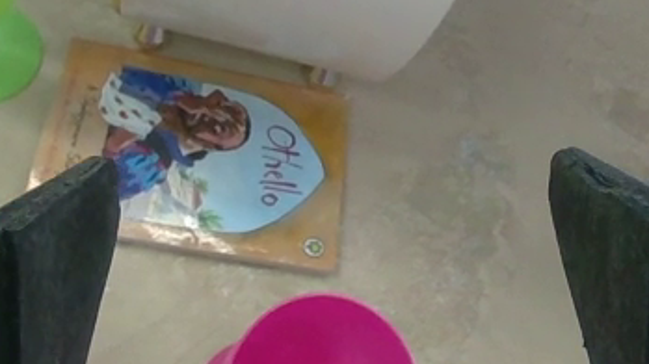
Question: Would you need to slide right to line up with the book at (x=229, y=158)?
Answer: no

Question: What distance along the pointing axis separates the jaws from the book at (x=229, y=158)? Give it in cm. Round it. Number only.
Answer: 19

